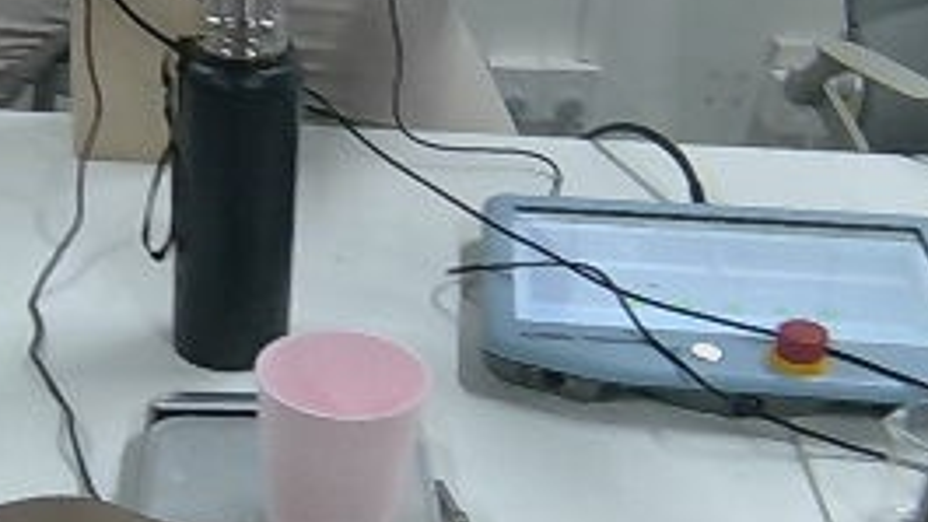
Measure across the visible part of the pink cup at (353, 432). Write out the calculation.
True span: about 6.7 cm
Endpoints: (260, 432), (418, 432)
Span in pixels = 418 - 260 = 158 px
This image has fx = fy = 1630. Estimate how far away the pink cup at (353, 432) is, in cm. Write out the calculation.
Depth = focal length * true span / span in pixels = 1630 * 6.7 / 158 = 69.1 cm
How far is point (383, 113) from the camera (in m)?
1.355
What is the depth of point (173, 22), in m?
1.164
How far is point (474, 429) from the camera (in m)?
0.899
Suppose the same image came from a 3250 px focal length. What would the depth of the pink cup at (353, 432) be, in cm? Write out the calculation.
Depth = focal length * true span / span in pixels = 3250 * 6.7 / 158 = 137.8 cm
